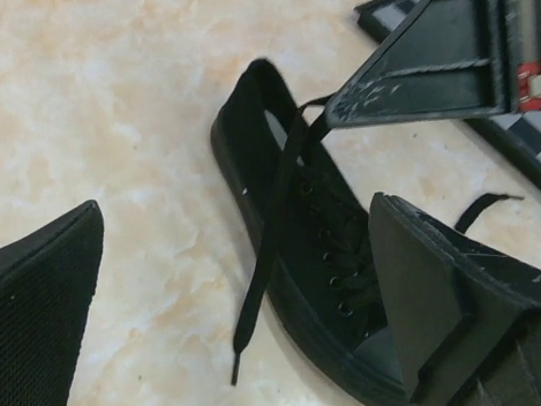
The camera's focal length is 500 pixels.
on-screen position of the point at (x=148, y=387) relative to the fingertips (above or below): below
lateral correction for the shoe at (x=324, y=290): right
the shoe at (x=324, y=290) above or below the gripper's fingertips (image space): below
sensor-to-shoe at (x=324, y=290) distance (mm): 312
